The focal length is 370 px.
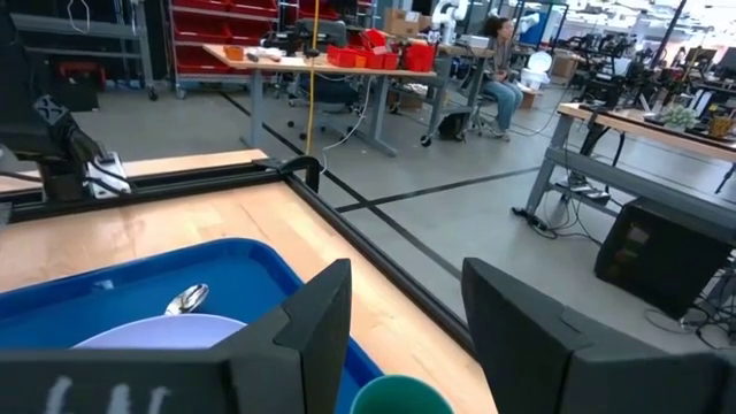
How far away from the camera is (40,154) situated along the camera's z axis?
20.62 inches

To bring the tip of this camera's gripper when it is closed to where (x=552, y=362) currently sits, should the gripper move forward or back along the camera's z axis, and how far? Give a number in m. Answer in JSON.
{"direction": "back", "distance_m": 0.048}

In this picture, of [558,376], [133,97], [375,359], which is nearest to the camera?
[558,376]

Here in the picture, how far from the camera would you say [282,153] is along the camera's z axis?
3051 mm

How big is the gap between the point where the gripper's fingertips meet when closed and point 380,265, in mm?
458

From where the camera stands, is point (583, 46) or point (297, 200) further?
point (583, 46)

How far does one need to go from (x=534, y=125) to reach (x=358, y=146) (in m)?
2.809

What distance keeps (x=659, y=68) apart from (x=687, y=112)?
100.8 cm

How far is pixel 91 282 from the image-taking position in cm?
44.1

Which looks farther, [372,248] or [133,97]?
[133,97]

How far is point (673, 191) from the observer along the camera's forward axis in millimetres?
2032

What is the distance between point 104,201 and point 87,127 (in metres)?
3.051

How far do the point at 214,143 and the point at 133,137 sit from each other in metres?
0.600

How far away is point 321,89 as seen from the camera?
345.6 cm

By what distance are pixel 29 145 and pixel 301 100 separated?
3998 millimetres

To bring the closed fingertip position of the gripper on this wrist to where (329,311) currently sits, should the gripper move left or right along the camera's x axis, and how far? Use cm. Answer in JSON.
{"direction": "left", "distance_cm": 1.9}

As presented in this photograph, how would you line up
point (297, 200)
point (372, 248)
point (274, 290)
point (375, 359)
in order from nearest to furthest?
point (375, 359), point (274, 290), point (372, 248), point (297, 200)

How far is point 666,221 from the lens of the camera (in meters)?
1.889

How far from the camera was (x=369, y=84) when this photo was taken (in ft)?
11.652

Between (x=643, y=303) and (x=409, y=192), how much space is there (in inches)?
62.38

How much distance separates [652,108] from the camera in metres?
2.481

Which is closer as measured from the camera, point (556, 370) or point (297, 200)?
point (556, 370)

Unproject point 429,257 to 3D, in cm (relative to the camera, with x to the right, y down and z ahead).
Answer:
(33.8, 27.4, 211.8)

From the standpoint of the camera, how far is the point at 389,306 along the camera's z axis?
502 mm

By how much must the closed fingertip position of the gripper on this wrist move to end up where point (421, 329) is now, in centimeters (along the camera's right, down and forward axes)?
(5.5, 13.5, 36.2)

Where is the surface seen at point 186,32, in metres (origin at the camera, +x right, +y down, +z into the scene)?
(-1.891, -1.818, 3.791)

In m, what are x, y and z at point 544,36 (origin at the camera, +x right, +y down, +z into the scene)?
(2.227, -2.207, 4.698)
